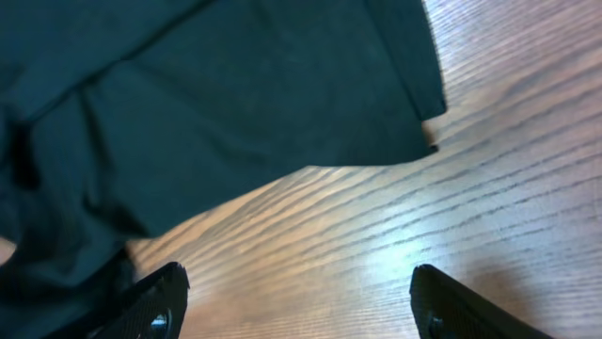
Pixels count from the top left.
the surface at (476,34) or the surface at (94,101) nearer camera:
The surface at (476,34).
camera-nearest of the surface at (382,40) and the surface at (117,221):
The surface at (382,40).
3D distance between the surface at (117,221) and the surface at (485,126):
0.32 m.
the surface at (188,308)/the surface at (485,126) farther from lens:
The surface at (188,308).
